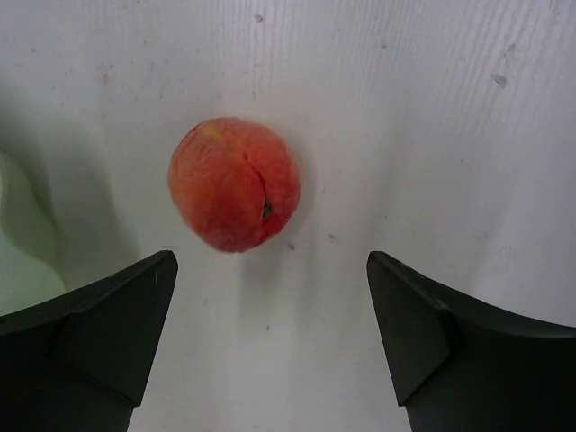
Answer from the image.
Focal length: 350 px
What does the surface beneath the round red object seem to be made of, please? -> It seems to be made of wood, painted or finished in white.
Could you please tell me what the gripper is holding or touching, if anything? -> Nothing at the moment.
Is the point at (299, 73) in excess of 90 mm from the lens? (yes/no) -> yes
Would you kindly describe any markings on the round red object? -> A dark crease and orange-yellow patches
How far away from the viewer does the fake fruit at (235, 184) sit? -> 147 mm
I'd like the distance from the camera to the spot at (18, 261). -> 171 mm
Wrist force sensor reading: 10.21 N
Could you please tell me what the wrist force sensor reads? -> 10.21 N
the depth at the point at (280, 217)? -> 169 mm
